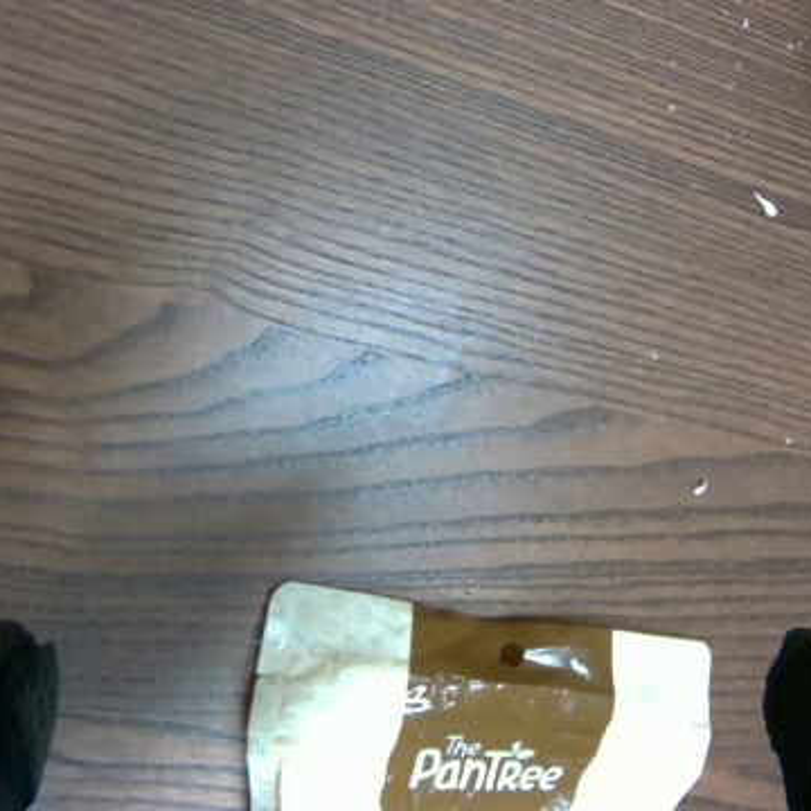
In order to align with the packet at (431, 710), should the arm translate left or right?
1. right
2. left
1
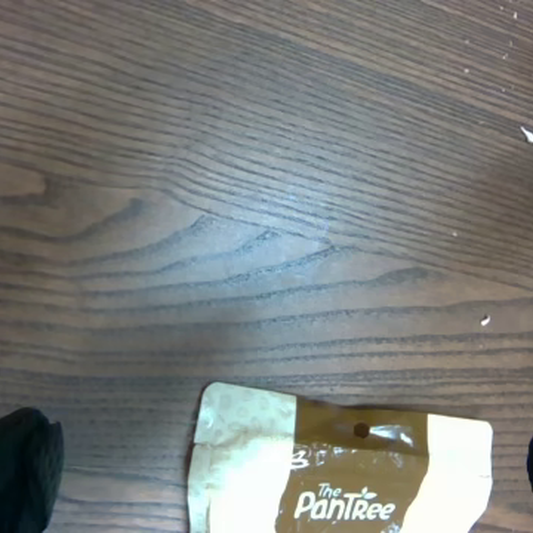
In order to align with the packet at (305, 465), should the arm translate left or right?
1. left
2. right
2
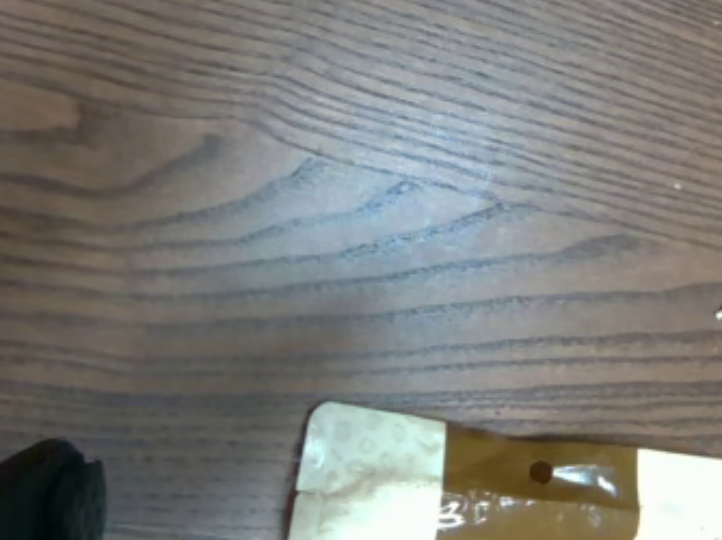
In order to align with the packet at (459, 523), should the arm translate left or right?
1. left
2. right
2
